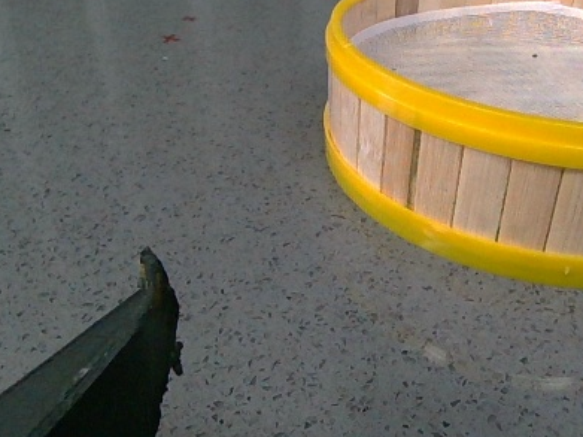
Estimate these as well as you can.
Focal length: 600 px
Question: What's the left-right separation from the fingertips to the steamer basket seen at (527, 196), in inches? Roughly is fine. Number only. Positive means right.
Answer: +2

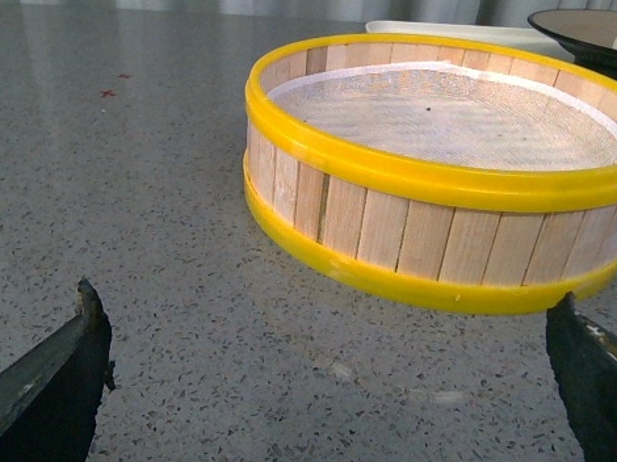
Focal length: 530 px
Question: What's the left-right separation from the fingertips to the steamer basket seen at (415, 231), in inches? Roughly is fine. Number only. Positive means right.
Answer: +2

